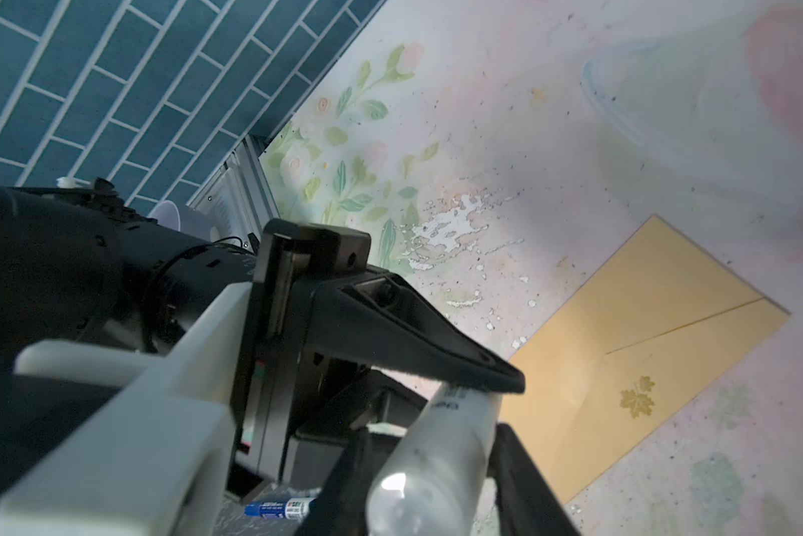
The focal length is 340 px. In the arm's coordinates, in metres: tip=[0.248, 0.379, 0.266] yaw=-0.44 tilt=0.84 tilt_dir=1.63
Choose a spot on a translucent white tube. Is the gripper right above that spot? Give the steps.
Translucent white tube: at (439, 466)
Spot straight below the gripper: (551, 371)
Error right in the image ≈ 0.008 m, ignoring height (the point only appears left of the landing spot because of the viewpoint)
Error up in the image ≈ -0.002 m
Image right, in the arm's axes = (cos(yaw), sin(yaw)) = (cos(-0.44), sin(-0.44)) = (0.905, -0.426)
Image up, in the arm's axes = (-sin(yaw), cos(yaw)) = (0.426, 0.905)
Move = error right × image right + error up × image up = 0.008 × (0.905, -0.426) + (-0.002) × (0.426, 0.905) = (0.006, -0.005) m
Goal = tip + move = (0.248, 0.379) + (0.006, -0.005) = (0.254, 0.374) m
Distance to move = √(0.006² + (-0.005)²) = 0.008 m
Lined up (within 0.02 m)? 0.008 < 0.02, so yes
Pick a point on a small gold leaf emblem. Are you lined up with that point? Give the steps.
Small gold leaf emblem: at (637, 398)
Spot straight below the gripper: (551, 371)
Error right in the image ≈ 0.064 m
Error up in the image ≈ -0.017 m
Image right, in the arm's axes = (cos(yaw), sin(yaw)) = (cos(-0.44), sin(-0.44)) = (0.905, -0.426)
Image up, in the arm's axes = (-sin(yaw), cos(yaw)) = (0.426, 0.905)
Move = error right × image right + error up × image up = 0.064 × (0.905, -0.426) + (-0.017) × (0.426, 0.905) = (0.051, -0.043) m
Goal = tip + move = (0.248, 0.379) + (0.051, -0.043) = (0.299, 0.336) m
Distance to move = √(0.051² + (-0.043)²) = 0.067 m
Lined up (within 0.02 m)? 0.067 ≥ 0.02, so no
